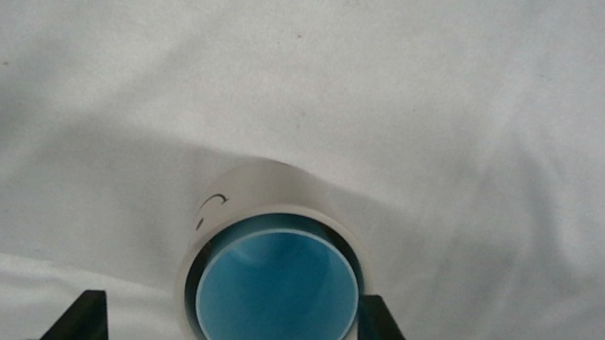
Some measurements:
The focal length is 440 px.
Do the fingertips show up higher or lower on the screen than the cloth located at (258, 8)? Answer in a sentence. In the image, the fingertips appear lower than the cloth located at (258, 8).
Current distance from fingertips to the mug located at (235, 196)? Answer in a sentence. The distance from the fingertips to the mug located at (235, 196) is 72 millimeters.
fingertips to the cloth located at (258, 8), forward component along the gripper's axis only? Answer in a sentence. Moving straight along its axis, the tool tip reaches the level of the cloth located at (258, 8) after 101 millimeters.
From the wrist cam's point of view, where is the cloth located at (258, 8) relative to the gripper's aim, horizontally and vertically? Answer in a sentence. Aligning the claw with the cloth located at (258, 8) in the tool frame takes 8 millimeters right and 135 millimeters up.
